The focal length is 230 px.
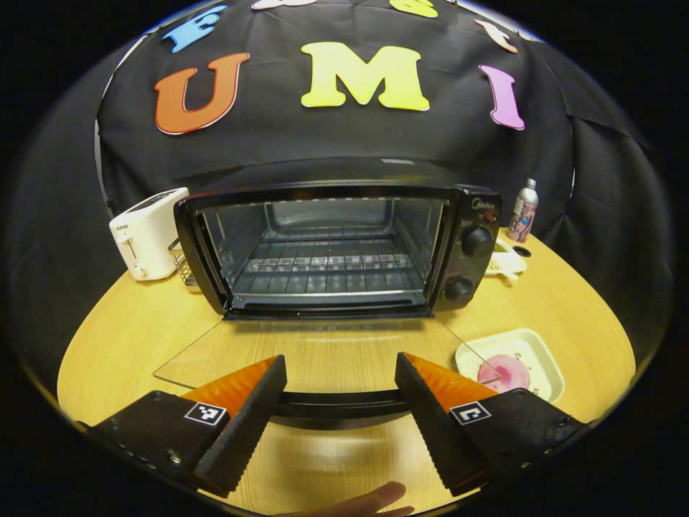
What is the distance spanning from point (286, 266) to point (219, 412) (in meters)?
0.27

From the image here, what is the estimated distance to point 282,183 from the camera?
0.17 meters

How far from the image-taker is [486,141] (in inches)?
19.00

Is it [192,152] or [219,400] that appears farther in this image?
[192,152]

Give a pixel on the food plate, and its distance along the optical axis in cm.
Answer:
[511,362], 20.1 cm

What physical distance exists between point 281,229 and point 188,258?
221mm

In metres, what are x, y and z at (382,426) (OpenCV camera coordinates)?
(0.037, 0.178, 0.157)

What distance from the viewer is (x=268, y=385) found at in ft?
0.34

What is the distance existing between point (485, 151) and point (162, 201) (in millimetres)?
805

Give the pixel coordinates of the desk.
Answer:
(130,337)

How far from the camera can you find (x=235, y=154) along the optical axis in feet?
1.54

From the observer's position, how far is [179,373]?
0.637ft

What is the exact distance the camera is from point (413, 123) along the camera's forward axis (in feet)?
1.55

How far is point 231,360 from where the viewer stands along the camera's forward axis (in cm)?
22.5

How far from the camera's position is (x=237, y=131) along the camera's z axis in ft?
1.44

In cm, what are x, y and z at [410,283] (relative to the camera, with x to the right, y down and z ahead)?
(8.6, 3.7, 28.9)

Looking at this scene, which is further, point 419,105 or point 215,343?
point 419,105

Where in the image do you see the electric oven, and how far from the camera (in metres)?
(346, 244), 0.374 metres

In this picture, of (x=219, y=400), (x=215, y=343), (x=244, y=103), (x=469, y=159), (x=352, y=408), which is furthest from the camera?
(x=469, y=159)

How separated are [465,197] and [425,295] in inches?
5.33

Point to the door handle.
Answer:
[340,404]
